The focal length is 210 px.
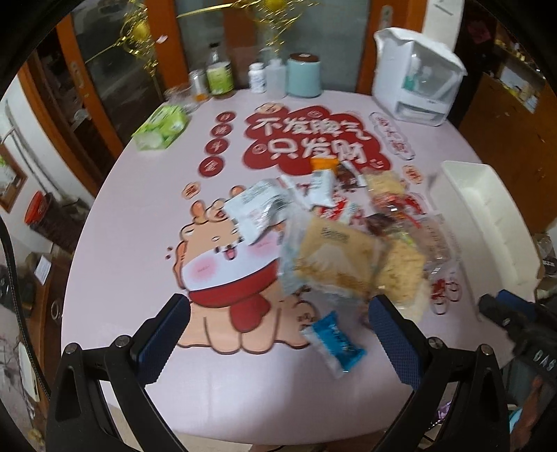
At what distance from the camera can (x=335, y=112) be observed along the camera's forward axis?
20.14 inches

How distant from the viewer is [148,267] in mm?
298

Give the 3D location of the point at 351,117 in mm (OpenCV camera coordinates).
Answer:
(203, -324, 498)

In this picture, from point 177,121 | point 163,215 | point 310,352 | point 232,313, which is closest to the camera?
point 310,352

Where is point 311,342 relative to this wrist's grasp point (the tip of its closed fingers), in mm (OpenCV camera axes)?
(44, 100, 115)

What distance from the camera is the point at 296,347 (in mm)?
246

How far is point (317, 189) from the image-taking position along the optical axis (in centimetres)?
32.9

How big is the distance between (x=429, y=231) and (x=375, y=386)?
0.243 metres

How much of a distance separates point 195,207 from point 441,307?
45.2 centimetres

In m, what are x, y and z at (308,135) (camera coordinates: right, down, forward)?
(0.073, -0.231, 0.449)

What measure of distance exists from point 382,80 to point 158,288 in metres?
0.767

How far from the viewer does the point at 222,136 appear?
17.79 inches

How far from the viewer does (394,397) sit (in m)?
0.199

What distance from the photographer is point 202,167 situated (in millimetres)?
401

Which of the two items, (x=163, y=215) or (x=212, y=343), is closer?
(x=212, y=343)

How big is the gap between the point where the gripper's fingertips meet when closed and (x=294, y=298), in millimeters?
157

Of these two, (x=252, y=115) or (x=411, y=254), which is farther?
(x=252, y=115)

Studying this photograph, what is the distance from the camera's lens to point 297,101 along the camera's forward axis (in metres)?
0.541

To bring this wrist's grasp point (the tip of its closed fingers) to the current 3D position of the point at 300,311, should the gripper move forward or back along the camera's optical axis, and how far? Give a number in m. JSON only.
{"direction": "forward", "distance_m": 0.139}

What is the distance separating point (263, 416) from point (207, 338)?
5.07 inches

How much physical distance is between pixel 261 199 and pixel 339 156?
8.63 inches

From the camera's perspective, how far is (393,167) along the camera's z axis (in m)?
0.405

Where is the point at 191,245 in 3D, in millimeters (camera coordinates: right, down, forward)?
(-133, 16, 317)

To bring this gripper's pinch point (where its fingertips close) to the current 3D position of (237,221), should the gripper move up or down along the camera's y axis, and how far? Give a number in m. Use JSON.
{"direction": "up", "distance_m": 0.056}

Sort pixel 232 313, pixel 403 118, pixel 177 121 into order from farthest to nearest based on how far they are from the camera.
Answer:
1. pixel 403 118
2. pixel 177 121
3. pixel 232 313

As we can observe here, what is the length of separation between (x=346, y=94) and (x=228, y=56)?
416 mm

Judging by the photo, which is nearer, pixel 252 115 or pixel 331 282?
pixel 331 282
